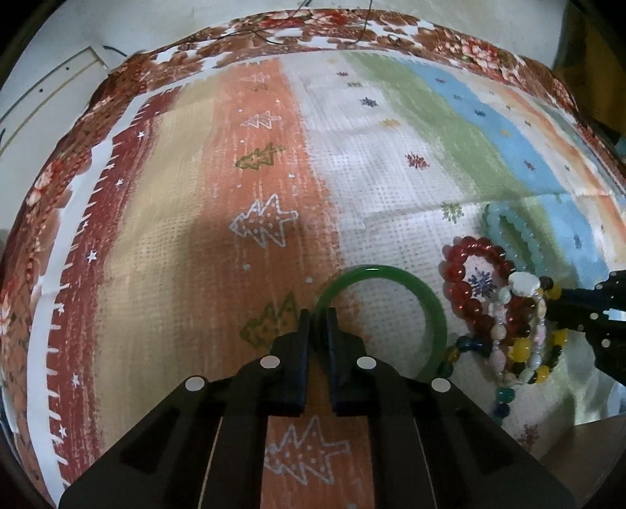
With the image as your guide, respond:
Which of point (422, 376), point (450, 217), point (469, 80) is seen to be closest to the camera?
point (422, 376)

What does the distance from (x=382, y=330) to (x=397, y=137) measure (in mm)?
178

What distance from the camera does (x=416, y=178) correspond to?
172 millimetres

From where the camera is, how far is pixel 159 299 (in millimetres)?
125

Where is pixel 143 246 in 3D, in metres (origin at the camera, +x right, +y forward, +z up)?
(-0.129, 0.144, 0.009)

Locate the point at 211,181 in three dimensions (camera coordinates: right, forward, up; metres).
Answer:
(-0.084, 0.171, 0.061)

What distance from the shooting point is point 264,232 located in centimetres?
14.7

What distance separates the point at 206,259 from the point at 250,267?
0.031m

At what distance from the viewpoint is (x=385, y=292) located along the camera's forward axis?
0.424 ft

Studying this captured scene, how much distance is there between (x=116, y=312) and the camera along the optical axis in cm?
12.0

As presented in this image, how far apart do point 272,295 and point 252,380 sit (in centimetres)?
6.2

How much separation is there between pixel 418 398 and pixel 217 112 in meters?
0.314

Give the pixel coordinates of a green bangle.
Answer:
(438,320)

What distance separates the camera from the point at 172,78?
335 mm

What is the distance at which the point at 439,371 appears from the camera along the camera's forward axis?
0.104 m

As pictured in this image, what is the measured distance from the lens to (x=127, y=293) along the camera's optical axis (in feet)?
0.415

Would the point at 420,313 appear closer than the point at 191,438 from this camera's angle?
No

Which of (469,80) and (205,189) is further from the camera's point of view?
(469,80)
